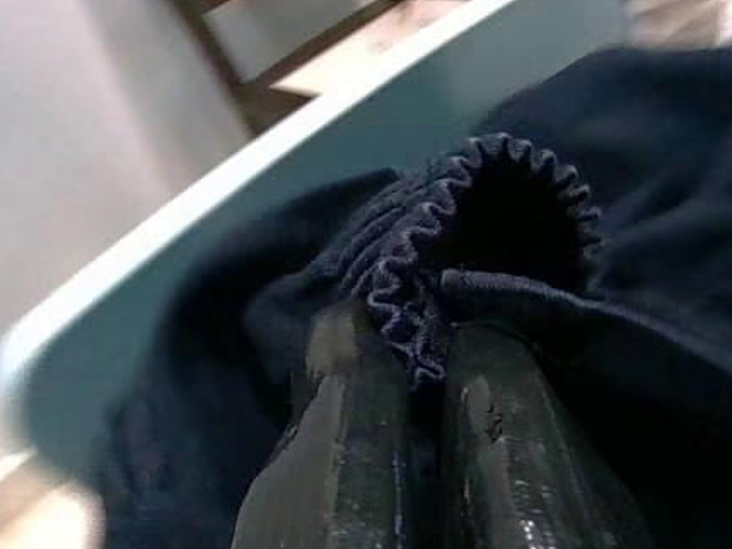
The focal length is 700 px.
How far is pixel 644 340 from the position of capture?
0.084 meters

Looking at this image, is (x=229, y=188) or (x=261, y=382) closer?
(x=261, y=382)

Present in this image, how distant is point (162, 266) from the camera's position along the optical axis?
276 millimetres

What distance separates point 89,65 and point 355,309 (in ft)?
3.161

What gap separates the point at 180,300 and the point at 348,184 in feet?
0.131

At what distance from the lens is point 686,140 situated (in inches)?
4.94

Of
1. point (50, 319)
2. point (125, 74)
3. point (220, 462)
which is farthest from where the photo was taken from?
point (125, 74)

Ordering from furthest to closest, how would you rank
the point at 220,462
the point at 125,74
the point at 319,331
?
the point at 125,74 → the point at 220,462 → the point at 319,331

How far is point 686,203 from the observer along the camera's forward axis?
118mm

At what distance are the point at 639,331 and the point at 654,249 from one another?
0.034m

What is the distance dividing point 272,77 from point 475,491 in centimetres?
94.8

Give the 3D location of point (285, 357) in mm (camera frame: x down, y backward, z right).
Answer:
(13, -109, -13)

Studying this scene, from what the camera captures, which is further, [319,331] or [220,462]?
[220,462]

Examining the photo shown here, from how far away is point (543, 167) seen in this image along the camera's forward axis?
91 mm

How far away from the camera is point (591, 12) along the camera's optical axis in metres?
0.387

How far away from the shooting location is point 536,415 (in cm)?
6.3

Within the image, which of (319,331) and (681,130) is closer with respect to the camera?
(319,331)

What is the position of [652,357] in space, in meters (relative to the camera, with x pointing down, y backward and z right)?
(0.010, -0.085, 0.035)

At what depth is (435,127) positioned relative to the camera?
343 millimetres

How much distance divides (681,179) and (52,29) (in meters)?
0.936

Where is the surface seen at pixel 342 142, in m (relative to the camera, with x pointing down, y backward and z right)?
(-0.059, -0.314, -0.011)

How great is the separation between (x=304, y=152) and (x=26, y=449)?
16.3 cm

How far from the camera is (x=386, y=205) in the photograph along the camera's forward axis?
99 mm
